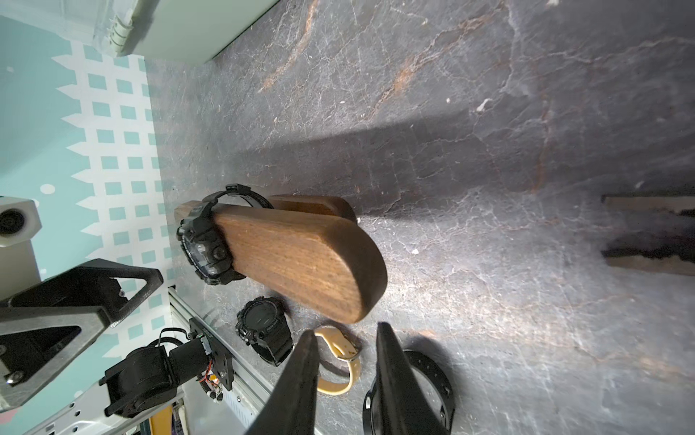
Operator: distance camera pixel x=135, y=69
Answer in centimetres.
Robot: 64.8 centimetres
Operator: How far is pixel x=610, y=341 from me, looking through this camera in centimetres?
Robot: 11.6 centimetres
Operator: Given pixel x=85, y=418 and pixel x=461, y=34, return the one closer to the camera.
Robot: Pixel x=461, y=34
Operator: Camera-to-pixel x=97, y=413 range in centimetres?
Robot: 36.5 centimetres
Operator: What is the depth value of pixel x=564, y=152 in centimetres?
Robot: 11.9 centimetres
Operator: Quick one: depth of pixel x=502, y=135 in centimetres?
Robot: 13.5 centimetres
